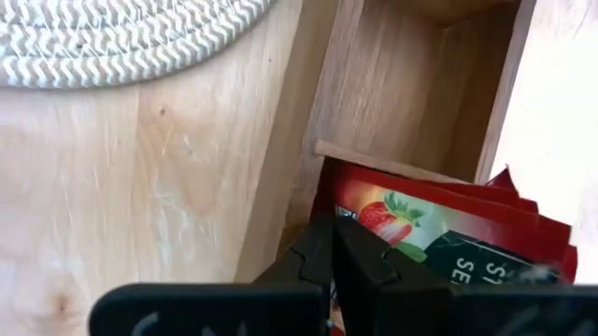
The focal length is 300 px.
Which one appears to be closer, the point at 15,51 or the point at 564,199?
the point at 15,51

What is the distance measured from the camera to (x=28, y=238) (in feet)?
0.361

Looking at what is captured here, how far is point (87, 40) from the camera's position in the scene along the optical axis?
0.104 metres

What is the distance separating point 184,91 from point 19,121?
56mm

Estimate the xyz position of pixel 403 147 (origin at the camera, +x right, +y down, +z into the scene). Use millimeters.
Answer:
(53, -11, 155)

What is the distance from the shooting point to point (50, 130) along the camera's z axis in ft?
0.353

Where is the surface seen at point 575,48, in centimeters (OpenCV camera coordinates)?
(17.5, -7.7, 19.0)

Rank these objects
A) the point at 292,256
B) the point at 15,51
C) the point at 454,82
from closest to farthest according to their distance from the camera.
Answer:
the point at 292,256 < the point at 15,51 < the point at 454,82

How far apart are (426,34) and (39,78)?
0.164 m

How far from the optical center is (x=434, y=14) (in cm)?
14.8

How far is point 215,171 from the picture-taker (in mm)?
128

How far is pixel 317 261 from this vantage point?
0.067 m

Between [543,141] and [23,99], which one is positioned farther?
[543,141]

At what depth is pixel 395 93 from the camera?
5.92 inches

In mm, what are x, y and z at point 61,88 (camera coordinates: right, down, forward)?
(-84, -29, 105)

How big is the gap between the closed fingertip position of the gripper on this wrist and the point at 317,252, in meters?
0.038

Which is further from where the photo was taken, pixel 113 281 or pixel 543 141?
pixel 543 141

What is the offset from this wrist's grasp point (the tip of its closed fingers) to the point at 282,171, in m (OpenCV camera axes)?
(-0.019, -0.017, 0.028)

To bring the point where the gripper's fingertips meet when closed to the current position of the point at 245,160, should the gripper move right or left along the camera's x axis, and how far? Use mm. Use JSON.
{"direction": "left", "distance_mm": 35}

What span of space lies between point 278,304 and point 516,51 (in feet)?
0.524

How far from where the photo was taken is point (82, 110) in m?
0.110

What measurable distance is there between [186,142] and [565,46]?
232mm

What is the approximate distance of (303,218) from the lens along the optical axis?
11.2 cm

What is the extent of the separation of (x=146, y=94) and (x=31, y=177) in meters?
0.050

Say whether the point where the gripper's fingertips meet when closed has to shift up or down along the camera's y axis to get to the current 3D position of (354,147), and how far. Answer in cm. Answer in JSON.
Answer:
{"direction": "up", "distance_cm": 2.9}

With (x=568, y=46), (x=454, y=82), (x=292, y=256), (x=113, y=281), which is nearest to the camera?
(x=292, y=256)

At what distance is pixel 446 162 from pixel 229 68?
115mm
